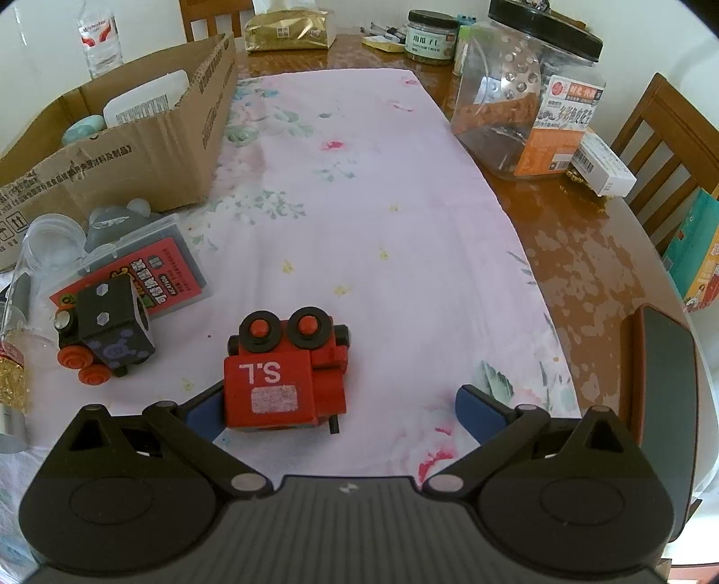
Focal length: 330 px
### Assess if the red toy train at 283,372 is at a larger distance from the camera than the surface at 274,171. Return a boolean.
false

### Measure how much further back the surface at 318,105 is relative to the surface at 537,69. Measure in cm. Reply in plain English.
The range offset of the surface at 318,105 beyond the surface at 537,69 is 12.8 cm.

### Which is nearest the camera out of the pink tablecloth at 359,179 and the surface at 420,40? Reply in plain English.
Measured from the camera, the closer of the pink tablecloth at 359,179 and the surface at 420,40 is the pink tablecloth at 359,179.

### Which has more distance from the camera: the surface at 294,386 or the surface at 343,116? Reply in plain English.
Comparing how far the surface at 343,116 and the surface at 294,386 are from the camera, the farther is the surface at 343,116.

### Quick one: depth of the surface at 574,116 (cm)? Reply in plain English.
Looking through the camera, the surface at 574,116 is about 17.7 cm away.

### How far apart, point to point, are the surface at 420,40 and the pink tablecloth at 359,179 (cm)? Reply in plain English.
Between the surface at 420,40 and the pink tablecloth at 359,179, the distance is 31.4 cm.

